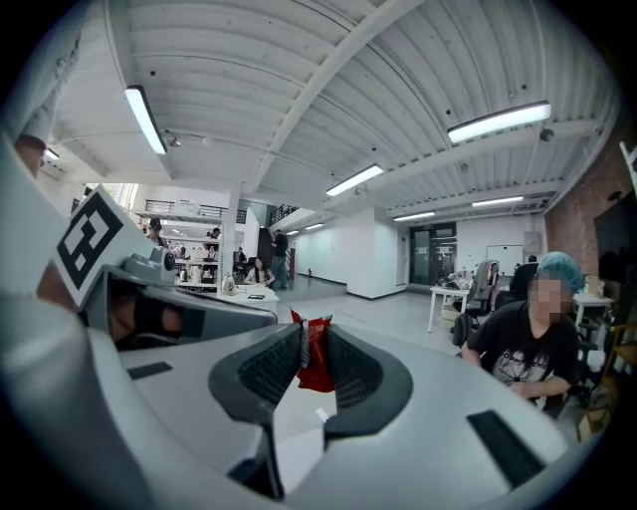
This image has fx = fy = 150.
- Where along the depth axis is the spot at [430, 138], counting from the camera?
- Depth: 59.6 inches.
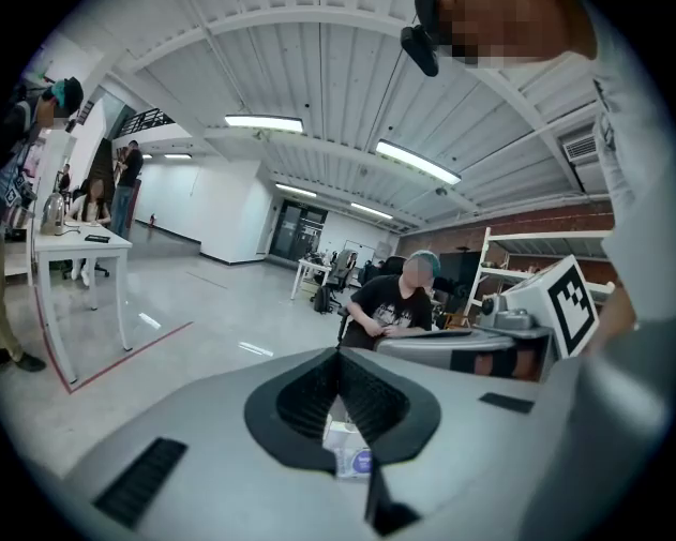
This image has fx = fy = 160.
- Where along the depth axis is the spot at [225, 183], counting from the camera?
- Depth: 135.0 inches.
